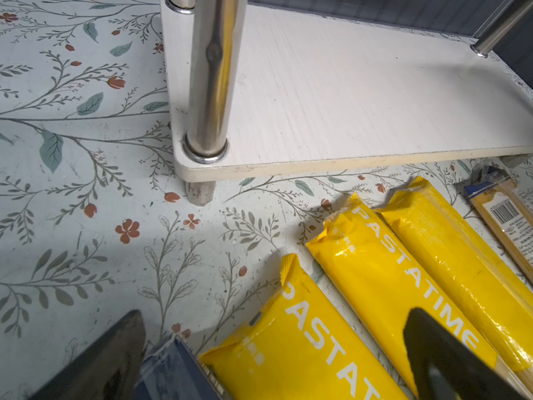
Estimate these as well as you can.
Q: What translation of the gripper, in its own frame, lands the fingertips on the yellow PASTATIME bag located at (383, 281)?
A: right by 0.086 meters, down by 0.075 meters and forward by 0.086 meters
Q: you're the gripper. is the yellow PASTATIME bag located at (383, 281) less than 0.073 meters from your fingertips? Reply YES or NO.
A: NO
